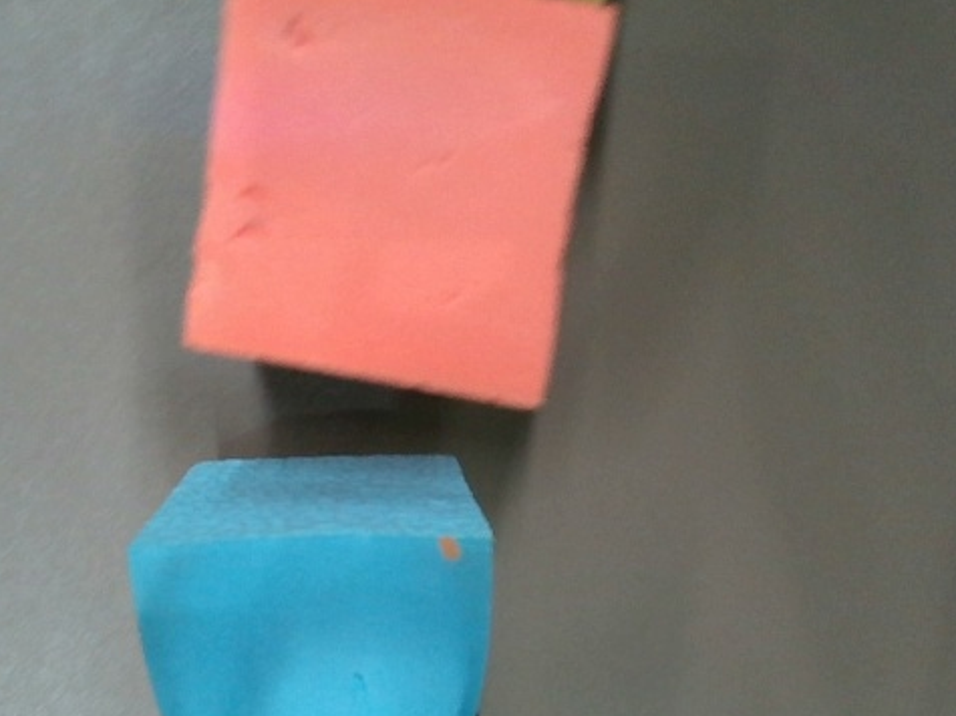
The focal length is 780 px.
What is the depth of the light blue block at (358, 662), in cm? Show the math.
Physical span: about 5.3 cm
Opposite edges: (150, 669), (486, 659)
Apparent span = sqrt((486 - 150)^2 + (669 - 659)^2) = 336 px
Depth = focal length * physical span / apparent span = 780 * 5.3 / 336 = 12.3 cm
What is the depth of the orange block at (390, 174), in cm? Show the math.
Physical span: about 5.8 cm
Opposite edges: (210, 143), (572, 207)
Apparent span = sqrt((572 - 210)^2 + (207 - 143)^2) = 368 px
Depth = focal length * physical span / apparent span = 780 * 5.8 / 368 = 12.3 cm
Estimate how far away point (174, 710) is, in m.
0.123
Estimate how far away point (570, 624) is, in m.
0.216
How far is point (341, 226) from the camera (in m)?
0.123
